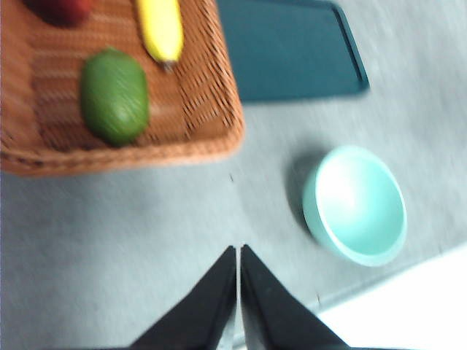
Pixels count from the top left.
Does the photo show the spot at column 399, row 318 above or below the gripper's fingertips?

below

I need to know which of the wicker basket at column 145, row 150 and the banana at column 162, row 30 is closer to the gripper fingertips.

the wicker basket

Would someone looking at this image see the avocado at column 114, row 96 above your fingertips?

yes

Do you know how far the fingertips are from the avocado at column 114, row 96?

19.3 cm

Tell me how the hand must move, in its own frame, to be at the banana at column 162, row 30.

left: 7.4 cm / up: 9.0 cm / forward: 23.9 cm

